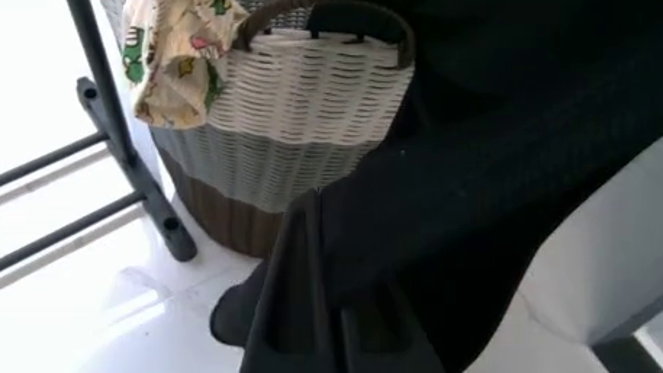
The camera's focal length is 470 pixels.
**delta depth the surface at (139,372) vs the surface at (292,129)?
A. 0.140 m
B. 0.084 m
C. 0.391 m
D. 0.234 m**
A.

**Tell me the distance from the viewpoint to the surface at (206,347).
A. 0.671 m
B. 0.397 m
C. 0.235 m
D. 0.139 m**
A.

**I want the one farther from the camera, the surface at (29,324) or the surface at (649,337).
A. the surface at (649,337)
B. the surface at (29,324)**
A.

